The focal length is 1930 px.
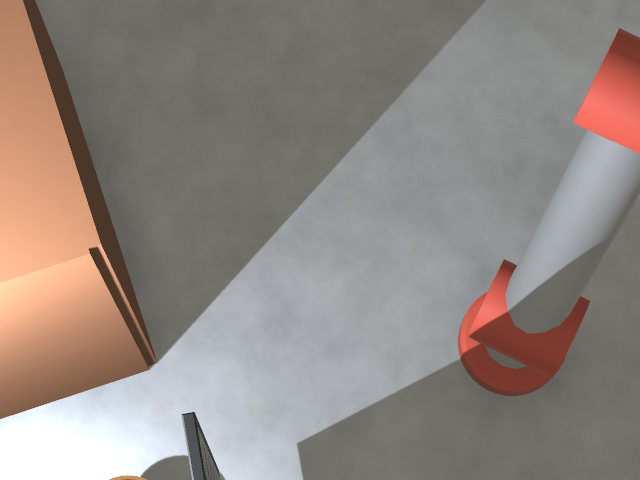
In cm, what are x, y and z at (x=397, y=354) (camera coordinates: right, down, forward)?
(6.7, 9.9, 167.2)

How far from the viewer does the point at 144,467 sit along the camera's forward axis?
1649 mm

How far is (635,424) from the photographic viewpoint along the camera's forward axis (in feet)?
5.451

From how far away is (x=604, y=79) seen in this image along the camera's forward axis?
1.257 m

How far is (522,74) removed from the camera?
1727 millimetres

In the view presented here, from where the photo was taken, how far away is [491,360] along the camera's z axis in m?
1.636

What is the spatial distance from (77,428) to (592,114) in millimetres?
599

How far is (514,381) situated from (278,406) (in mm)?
204

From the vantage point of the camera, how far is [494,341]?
152.9cm

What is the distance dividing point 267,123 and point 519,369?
0.313m

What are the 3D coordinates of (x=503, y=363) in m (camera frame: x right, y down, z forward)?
(0.154, 0.104, 1.622)

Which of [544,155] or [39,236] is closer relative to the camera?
[39,236]

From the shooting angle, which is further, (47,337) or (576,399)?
(576,399)

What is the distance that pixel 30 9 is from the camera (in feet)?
4.338

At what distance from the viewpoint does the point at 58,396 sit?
1643 millimetres

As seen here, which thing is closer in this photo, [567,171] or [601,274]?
[567,171]

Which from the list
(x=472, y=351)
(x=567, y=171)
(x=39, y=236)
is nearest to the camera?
(x=39, y=236)

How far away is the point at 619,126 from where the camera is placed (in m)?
1.267

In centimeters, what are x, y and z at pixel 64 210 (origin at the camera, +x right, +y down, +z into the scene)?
(-15.8, -1.8, 119.2)

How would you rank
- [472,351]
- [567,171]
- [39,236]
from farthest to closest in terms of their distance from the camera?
[472,351], [567,171], [39,236]

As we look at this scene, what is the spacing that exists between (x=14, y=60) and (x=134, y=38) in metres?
0.522

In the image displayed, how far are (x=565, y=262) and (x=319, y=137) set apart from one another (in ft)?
1.177

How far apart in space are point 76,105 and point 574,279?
0.513 m
